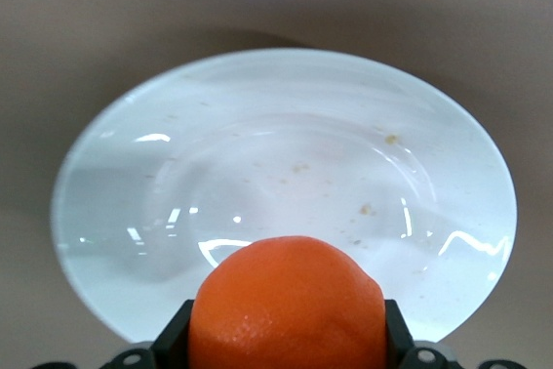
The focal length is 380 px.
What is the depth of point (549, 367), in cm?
32.5
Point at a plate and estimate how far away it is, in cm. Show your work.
Pixel: (293, 138)
Endpoints: (53, 196), (514, 195)
Size in the image = sqrt((514 - 53)**2 + (196 - 195)**2) = 461 px
True size ~ 21.5 cm
Depth = focal length * true size / size in the image = 380 * 21.5 / 461 = 17.7 cm
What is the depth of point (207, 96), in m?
0.15
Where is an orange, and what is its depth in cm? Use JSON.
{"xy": [287, 314], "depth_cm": 11.6}
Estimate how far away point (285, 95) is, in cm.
16.0
